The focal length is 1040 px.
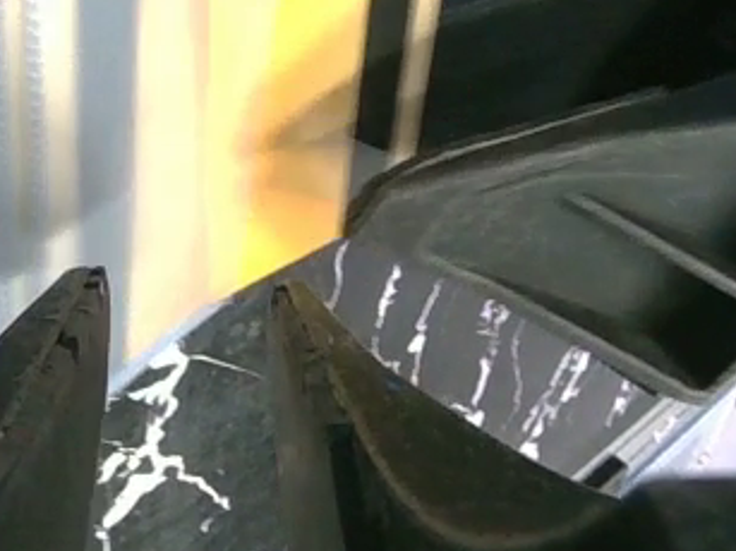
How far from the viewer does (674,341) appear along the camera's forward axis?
0.211 metres

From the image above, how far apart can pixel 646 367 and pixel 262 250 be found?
7.5 centimetres

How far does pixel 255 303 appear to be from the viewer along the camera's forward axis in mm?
252

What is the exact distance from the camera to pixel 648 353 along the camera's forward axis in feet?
0.685

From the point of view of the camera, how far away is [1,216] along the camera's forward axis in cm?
14.4

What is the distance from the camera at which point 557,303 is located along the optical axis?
199 millimetres

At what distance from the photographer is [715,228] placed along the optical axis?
200 mm

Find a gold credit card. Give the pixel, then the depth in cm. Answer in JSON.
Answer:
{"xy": [255, 77], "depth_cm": 17.2}

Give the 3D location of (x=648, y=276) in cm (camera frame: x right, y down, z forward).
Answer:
(5.1, 0.0, 20.5)

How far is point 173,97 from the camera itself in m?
0.157

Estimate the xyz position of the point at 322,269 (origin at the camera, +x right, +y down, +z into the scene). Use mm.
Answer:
(-12, -2, 269)

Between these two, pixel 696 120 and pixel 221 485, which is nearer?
pixel 696 120

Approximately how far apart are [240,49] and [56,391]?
0.083m

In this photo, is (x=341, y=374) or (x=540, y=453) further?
(x=540, y=453)

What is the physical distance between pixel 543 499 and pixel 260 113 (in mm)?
116

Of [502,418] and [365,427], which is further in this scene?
[502,418]

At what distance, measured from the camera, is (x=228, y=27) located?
159mm
